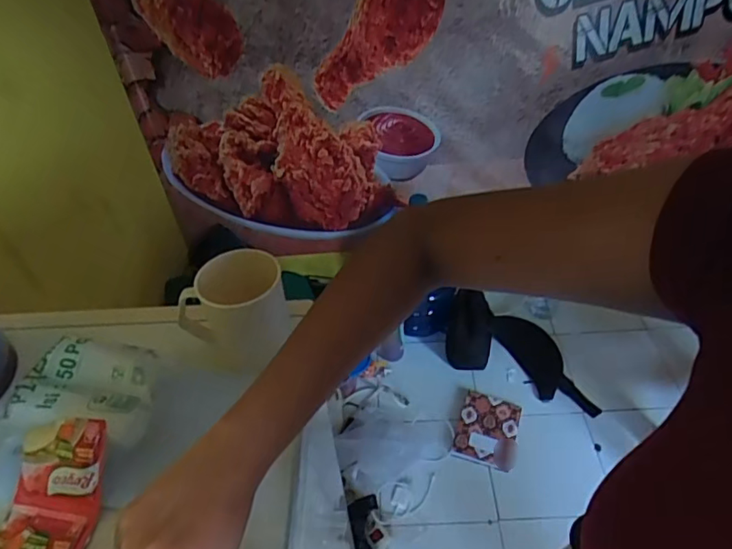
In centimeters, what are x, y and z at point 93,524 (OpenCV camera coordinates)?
(-22.6, 20.7, 45.4)

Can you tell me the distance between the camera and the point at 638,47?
1411 millimetres

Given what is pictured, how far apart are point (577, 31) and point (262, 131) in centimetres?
88.5

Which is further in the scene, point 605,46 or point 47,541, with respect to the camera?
point 605,46

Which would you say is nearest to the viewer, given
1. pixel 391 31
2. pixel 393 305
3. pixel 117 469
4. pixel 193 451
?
pixel 193 451

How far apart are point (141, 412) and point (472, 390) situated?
1.393 m

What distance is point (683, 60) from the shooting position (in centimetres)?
143.5

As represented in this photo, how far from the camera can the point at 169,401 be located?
0.508 meters

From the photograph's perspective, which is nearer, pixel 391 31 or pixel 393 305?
pixel 393 305

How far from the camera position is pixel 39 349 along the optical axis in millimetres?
615

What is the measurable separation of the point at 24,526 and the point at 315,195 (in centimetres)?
141.3

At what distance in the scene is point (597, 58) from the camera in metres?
1.450

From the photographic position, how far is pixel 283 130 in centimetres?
159.5

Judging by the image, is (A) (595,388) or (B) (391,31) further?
(A) (595,388)

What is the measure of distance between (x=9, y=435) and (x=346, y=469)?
1055 mm

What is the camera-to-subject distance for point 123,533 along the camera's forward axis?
12.30 inches

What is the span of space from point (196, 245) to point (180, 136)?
1.247 feet

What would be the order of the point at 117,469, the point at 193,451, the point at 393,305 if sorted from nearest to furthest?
1. the point at 193,451
2. the point at 393,305
3. the point at 117,469

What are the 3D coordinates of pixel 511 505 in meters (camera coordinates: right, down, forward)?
(0.386, 0.615, 1.459)

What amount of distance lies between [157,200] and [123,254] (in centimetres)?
20.1

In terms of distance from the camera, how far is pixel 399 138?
5.387ft

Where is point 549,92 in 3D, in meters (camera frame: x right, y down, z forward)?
(0.515, -0.509, 1.538)

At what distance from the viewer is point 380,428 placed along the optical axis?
5.399 feet
